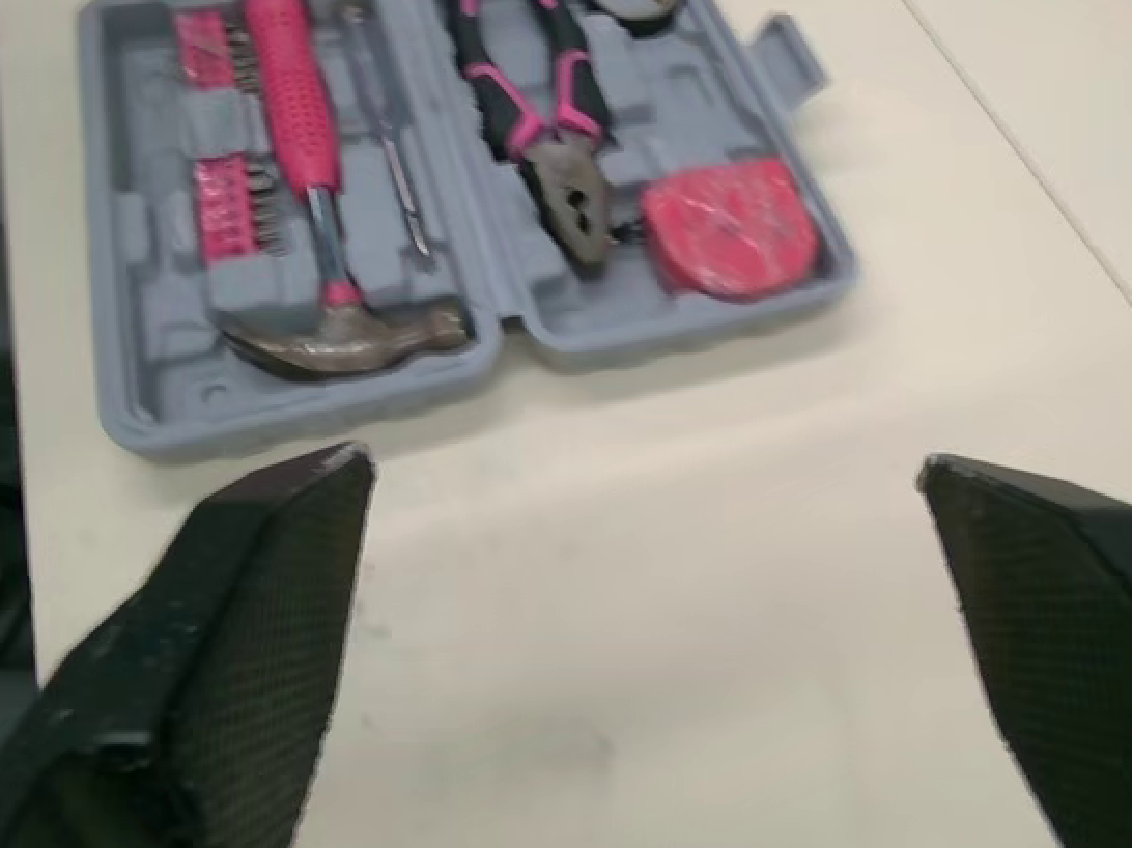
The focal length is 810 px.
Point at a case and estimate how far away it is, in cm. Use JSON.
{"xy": [695, 98], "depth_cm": 32.8}
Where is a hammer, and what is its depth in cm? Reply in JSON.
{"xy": [353, 343], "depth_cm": 25.0}
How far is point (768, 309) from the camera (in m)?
0.27
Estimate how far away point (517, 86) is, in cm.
31.9
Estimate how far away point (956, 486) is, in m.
0.10
